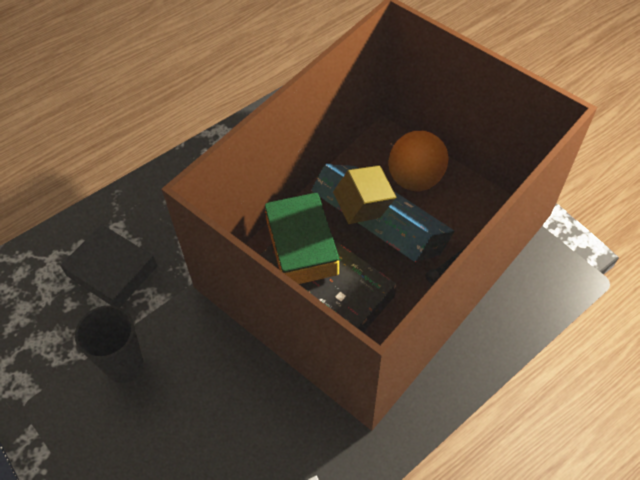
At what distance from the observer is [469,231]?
1034 mm

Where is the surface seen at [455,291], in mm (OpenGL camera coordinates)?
(146, -55, -813)

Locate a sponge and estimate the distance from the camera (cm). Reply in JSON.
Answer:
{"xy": [302, 238], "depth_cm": 93.4}

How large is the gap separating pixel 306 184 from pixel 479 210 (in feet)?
0.806

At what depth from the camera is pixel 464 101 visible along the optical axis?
3.280 feet

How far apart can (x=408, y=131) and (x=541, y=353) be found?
703 mm

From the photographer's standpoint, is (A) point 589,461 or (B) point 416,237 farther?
(A) point 589,461

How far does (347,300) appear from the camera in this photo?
93.7 cm

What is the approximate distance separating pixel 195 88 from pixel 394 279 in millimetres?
1205

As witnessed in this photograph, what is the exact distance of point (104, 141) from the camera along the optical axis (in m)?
1.930

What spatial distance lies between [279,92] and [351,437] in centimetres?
41.3

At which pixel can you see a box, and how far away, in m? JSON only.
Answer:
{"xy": [395, 221], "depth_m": 0.940}

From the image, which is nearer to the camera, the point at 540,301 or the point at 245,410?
the point at 245,410

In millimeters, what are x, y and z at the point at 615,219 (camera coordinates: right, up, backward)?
(695, 48, -1776)

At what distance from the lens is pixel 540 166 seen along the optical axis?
819mm

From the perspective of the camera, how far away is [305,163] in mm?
1036

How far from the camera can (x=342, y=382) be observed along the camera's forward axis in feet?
2.759

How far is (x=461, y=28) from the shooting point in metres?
2.128
